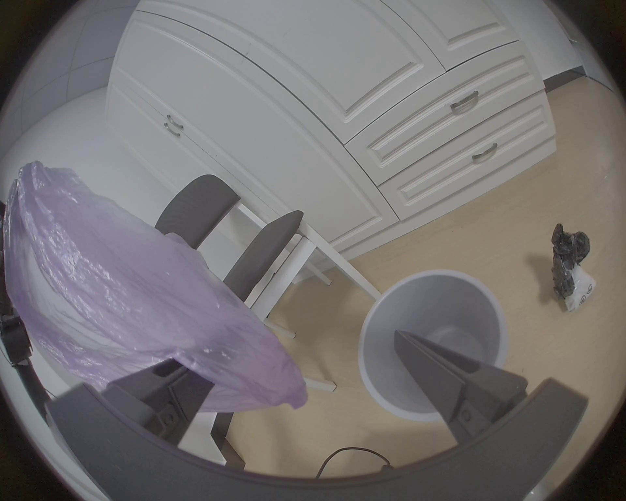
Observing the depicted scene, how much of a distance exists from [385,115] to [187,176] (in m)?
0.879

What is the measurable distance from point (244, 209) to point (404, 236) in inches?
26.95

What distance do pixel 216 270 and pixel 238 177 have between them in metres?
0.671

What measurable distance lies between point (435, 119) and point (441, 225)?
37.5 centimetres

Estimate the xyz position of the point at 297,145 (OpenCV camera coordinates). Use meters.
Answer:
(-0.050, -0.354, 0.511)

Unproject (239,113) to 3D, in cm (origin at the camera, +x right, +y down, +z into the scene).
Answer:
(-25.2, -47.1, 45.2)

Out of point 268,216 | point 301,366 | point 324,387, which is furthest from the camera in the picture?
point 268,216

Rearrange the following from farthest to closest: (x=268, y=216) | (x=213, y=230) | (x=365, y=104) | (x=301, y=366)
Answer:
(x=213, y=230) > (x=268, y=216) > (x=301, y=366) > (x=365, y=104)

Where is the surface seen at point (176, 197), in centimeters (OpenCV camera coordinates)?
(-53.7, -20.9, 53.7)

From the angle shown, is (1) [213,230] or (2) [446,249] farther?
(1) [213,230]

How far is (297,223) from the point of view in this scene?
0.352 m

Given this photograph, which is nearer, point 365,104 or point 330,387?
point 365,104

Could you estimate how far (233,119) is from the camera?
470 mm

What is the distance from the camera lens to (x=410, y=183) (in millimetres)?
514

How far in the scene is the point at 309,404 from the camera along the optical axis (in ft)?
1.555

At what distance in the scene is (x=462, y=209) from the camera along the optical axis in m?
0.505

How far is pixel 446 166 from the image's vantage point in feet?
1.428

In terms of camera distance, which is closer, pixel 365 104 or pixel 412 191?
pixel 365 104

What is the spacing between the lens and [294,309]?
949 millimetres

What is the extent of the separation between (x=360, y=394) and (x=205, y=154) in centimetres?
103.3

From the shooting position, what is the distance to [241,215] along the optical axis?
786mm

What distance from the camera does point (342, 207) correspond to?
64.9cm

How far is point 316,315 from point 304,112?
0.810 m
